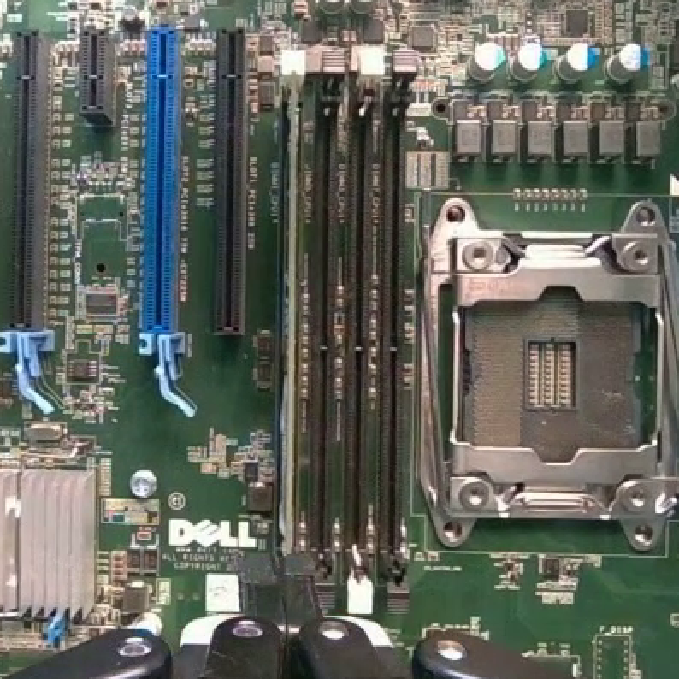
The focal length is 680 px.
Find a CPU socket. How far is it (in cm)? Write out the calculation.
Pixel: (560, 414)
Edge pixels: (558, 519), (564, 233)
Span in pixels = sqrt((564 - 558)^2 + (519 - 233)^2) = 286 px
Physical span: about 8.4 cm
Distance from the camera = focal length * physical span / span in pixels = 680 * 8.4 / 286 = 20.0 cm
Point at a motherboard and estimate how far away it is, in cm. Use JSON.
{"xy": [339, 235], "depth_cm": 20.3}
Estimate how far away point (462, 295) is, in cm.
19.5
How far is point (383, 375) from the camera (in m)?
0.201
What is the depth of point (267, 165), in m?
0.206
